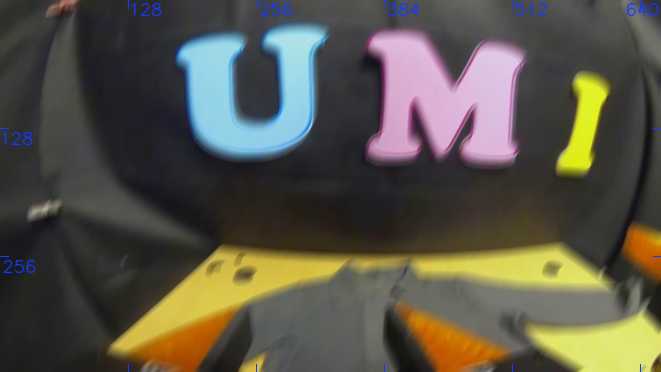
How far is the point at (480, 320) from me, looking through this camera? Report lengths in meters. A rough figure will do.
0.41 metres.
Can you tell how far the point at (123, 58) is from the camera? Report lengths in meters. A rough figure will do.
Roughly 0.51 metres.
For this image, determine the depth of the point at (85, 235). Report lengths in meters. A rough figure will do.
Close to 0.55 metres.
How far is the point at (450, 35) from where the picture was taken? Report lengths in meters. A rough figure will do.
It's roughly 0.46 metres from the lens.
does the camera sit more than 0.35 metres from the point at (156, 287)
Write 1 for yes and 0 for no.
1
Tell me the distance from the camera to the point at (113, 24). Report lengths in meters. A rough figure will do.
It's roughly 0.46 metres from the lens.
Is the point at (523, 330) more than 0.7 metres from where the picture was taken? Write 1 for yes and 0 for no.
0
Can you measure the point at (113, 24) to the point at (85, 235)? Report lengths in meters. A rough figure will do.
roughly 0.68 metres
